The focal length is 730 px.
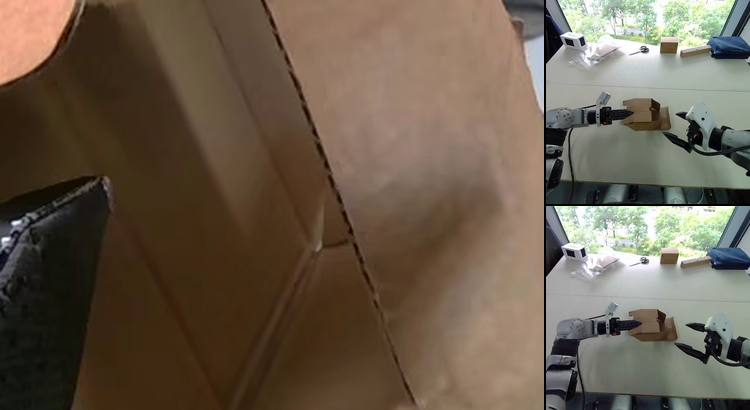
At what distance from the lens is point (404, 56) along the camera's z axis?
0.091m

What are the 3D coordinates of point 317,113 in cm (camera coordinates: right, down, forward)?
(0.5, -1.1, 8.4)

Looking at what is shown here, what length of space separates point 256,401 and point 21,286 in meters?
0.072

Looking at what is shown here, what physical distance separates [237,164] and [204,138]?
0.011 meters

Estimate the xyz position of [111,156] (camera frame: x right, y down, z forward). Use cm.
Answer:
(-3.0, -0.9, 13.9)

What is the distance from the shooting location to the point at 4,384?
6.9cm

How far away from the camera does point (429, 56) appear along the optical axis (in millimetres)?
93

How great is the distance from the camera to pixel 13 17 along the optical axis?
9.3 centimetres

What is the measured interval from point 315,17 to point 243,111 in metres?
0.089

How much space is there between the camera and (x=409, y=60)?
9.1 centimetres

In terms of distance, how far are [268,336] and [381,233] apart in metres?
0.074

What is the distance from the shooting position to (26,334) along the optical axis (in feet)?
0.240

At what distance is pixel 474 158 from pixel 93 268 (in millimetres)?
52

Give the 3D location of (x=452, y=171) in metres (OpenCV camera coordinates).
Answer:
(0.023, -0.004, 0.093)

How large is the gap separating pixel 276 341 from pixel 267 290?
0.050ft

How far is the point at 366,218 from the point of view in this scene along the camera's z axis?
86mm

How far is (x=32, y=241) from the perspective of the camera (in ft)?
0.246

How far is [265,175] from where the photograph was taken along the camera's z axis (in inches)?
6.93
